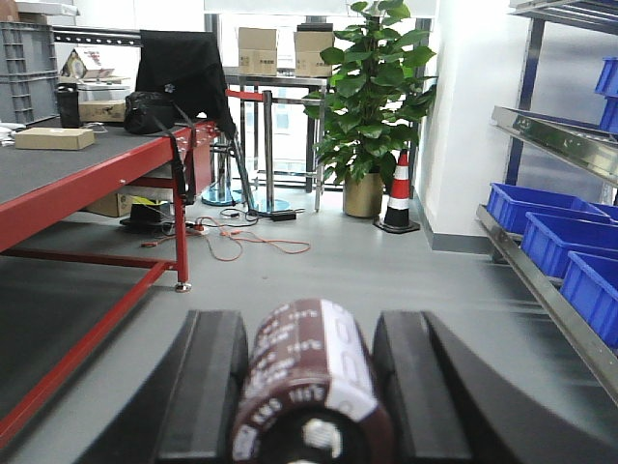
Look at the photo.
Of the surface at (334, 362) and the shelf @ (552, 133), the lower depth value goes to the surface at (334, 362).
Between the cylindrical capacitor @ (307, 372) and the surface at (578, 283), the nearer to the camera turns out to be the cylindrical capacitor @ (307, 372).
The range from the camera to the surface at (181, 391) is 0.08 m.
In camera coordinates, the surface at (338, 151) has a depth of 2.51 m.
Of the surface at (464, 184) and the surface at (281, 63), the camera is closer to the surface at (464, 184).
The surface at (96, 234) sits 2.40 m from the camera.
